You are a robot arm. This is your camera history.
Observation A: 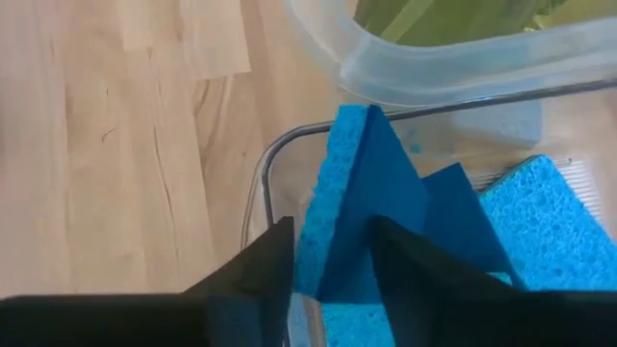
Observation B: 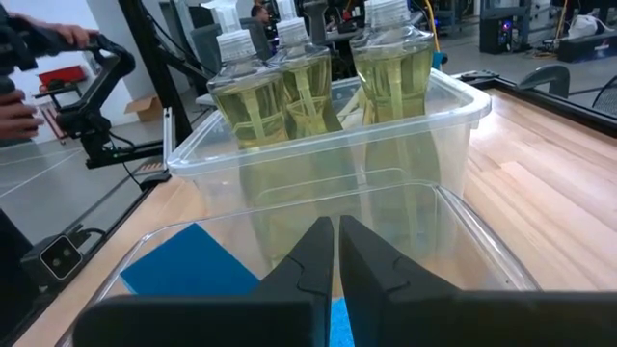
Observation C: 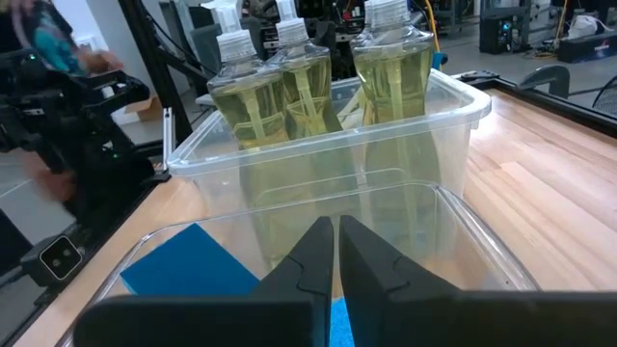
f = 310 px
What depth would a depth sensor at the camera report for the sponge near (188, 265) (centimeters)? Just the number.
22.1
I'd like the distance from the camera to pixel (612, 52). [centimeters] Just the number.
338.8
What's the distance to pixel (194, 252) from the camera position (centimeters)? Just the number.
22.9
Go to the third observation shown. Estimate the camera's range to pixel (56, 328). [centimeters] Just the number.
32.6
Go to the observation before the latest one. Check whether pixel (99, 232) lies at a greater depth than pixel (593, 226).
Yes.
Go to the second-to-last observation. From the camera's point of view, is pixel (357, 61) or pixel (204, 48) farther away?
pixel (204, 48)
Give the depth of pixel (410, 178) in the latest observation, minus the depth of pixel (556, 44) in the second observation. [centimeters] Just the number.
-351.3
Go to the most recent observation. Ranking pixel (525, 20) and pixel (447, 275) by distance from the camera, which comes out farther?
pixel (525, 20)
